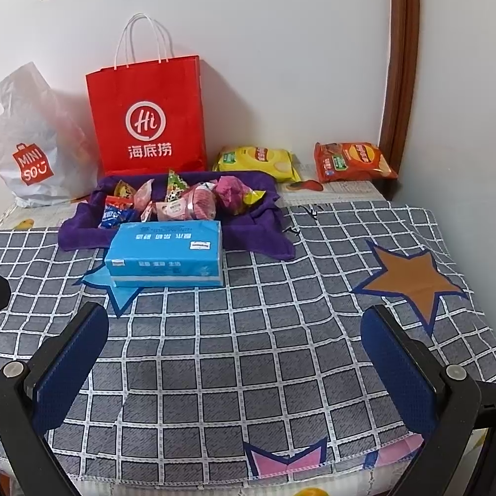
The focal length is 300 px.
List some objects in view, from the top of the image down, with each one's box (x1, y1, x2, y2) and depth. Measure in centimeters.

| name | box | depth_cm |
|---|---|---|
| red paper bag | [86, 14, 207, 175] | 56.5 |
| orange chip bag | [314, 142, 397, 183] | 65.9 |
| yellow chip bag | [213, 146, 300, 182] | 65.7 |
| purple towel | [58, 171, 295, 260] | 45.5 |
| pink snack package | [215, 176, 251, 215] | 50.9 |
| pink snack package | [132, 179, 153, 214] | 52.3 |
| pink snack package | [155, 183, 216, 221] | 46.8 |
| blue snack packet | [99, 196, 135, 229] | 50.0 |
| pink snack package | [140, 201, 156, 222] | 46.7 |
| blue tissue box | [105, 220, 224, 287] | 38.1 |

